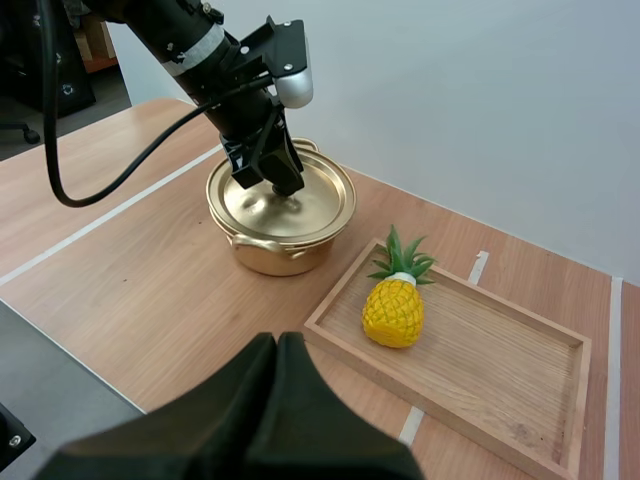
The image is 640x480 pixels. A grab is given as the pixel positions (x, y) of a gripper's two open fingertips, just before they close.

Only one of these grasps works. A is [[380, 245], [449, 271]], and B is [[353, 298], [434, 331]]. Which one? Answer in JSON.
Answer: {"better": "B", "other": "off_balance"}

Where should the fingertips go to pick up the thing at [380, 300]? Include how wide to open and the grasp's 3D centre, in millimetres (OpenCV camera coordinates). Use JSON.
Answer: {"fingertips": [[365, 287], [427, 310]], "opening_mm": 67, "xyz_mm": [76, 59, 408]}

